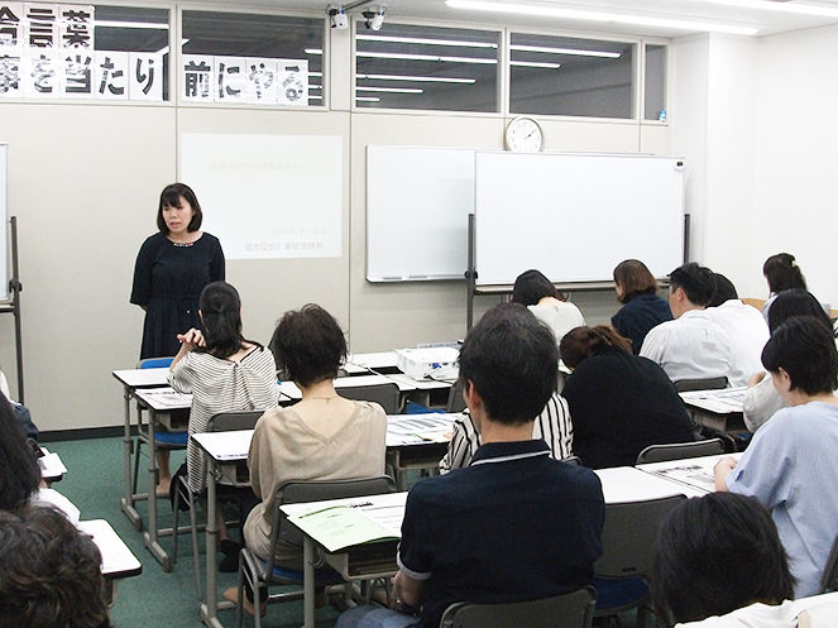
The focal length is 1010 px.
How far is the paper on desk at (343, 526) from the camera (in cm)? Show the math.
Endpoints: (280, 509), (407, 495)
True size ~ 33.4 cm
Size in the image = sqrt((407 - 280)**2 + (509 - 495)**2) = 128 px
Distance = focal length * true size / size in the image = 1010 * 33.4 / 128 = 263.5 cm
